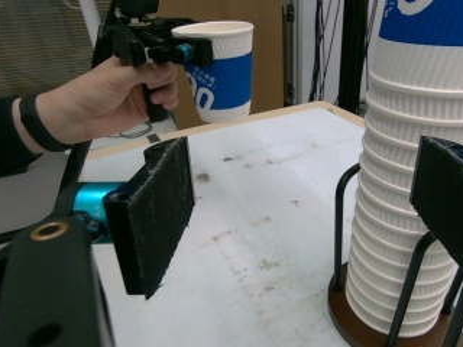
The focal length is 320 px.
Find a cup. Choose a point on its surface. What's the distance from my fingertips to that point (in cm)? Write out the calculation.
Where the fingertips would meet: pixel (302, 191), depth: about 11.2 cm
Cup: pixel (219, 81), depth: about 30.6 cm
Ahead = object depth - fingertip depth = 30.6 - 11.2 = 19.4 cm
Right of the fingertips: about -6.5 cm
Down from the fingertips: about -9.5 cm
Total distance = sqrt(ahead^2 + right^2 + down^2) = sqrt(19.4^2 + (-6.5)^2 + (-9.5)^2) = 22.6 cm
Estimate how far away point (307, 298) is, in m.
0.292
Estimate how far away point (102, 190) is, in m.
0.082
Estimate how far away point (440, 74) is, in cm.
14.9
